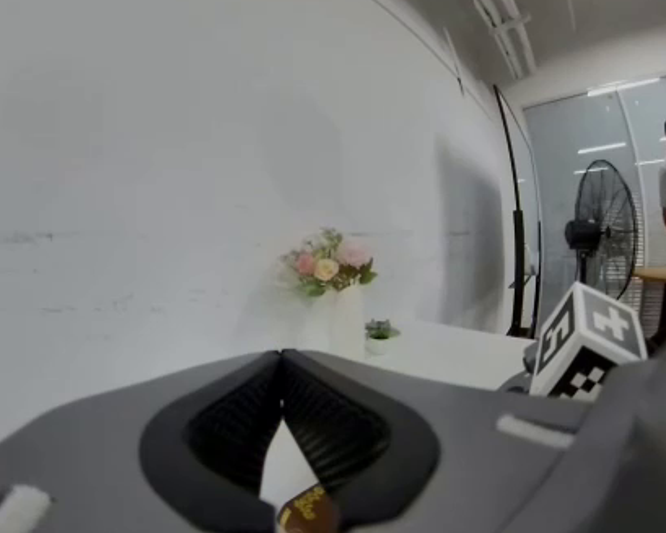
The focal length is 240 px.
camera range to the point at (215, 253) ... 42 centimetres
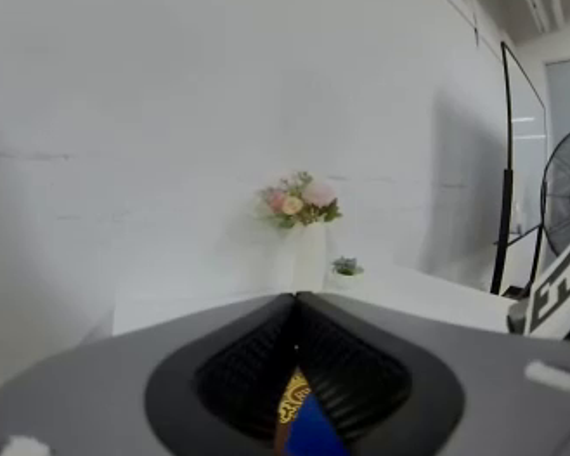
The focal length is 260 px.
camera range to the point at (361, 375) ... 8 centimetres
